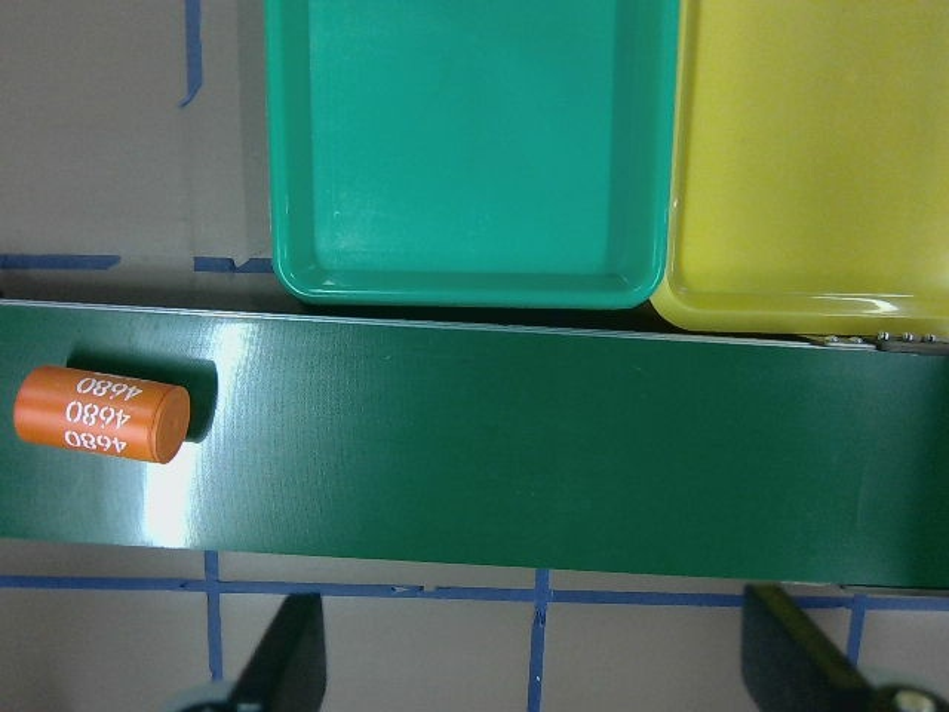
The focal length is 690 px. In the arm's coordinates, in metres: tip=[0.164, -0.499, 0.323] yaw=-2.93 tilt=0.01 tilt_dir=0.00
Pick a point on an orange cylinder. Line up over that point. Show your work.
Orange cylinder: at (70, 408)
Going straight down, the gripper lands at: (502, 405)
Gap right in the image ≈ -0.246 m
Gap up in the image ≈ 0.008 m
Image right, in the arm's axes = (cos(yaw), sin(yaw)) = (cos(-2.93), sin(-2.93)) = (-0.978, -0.210)
Image up, in the arm's axes = (-sin(yaw), cos(yaw)) = (0.210, -0.978)
Move = gap right * image right + gap up * image up = -0.246 * (-0.978, -0.210) + 0.008 * (0.210, -0.978) = (0.242, 0.044) m
Goal = tip + move = (0.164, -0.499) + (0.242, 0.044) = (0.406, -0.455) m
Distance to move = sqrt(0.242^2 + 0.044^2) = 0.246 m
Already lined up (within 0.02 m)? 0.246 >= 0.02, so no
